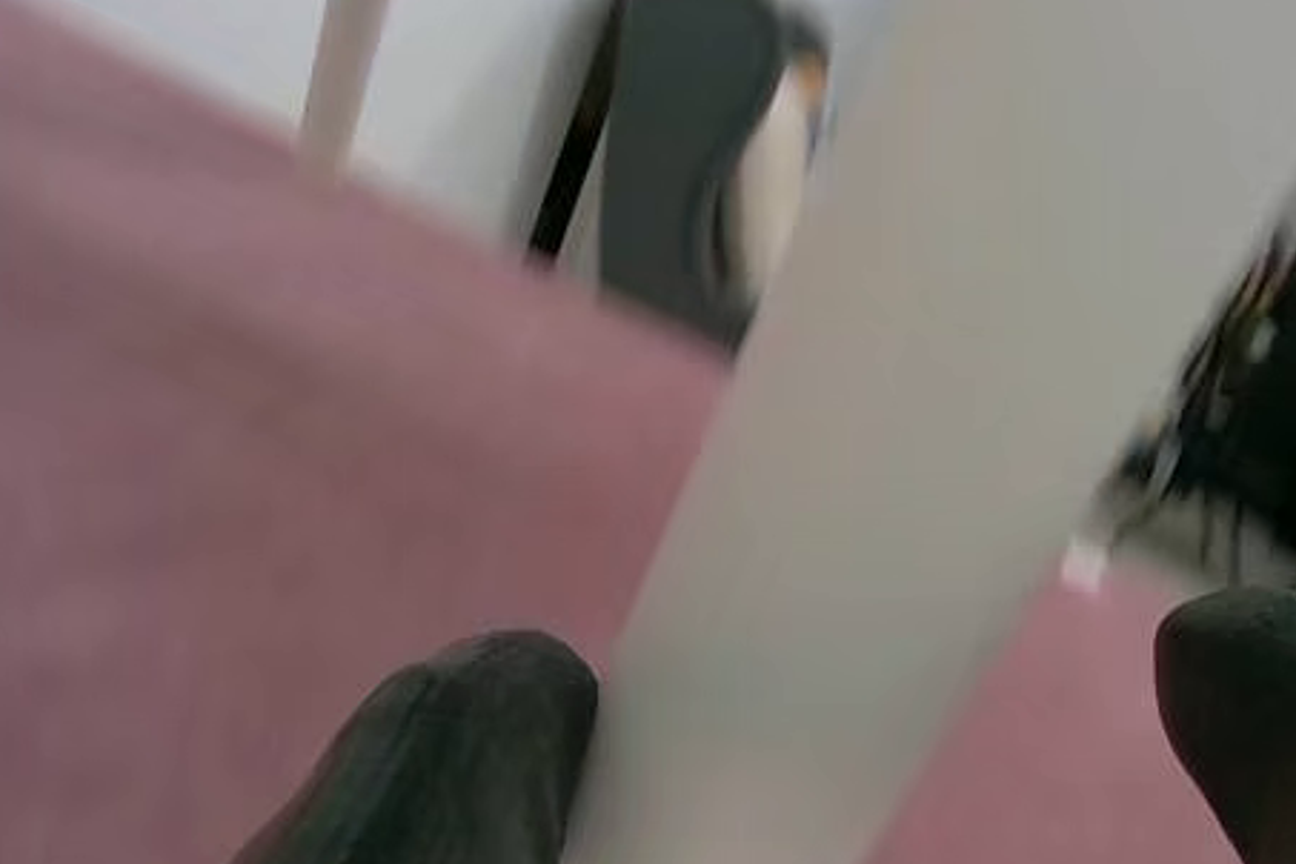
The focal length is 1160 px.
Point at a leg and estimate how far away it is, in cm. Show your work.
Location: (965, 421)
Edges: (739, 363), (1053, 562)
Size in the image = sqrt((1053 - 739)^2 + (562 - 363)^2) = 372 px
Actual size ≈ 2.8 cm
Depth = focal length * actual size / size in the image = 1160 * 2.8 / 372 = 8.7 cm
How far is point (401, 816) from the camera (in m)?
0.067
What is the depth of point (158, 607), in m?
0.293
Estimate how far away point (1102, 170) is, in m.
0.078
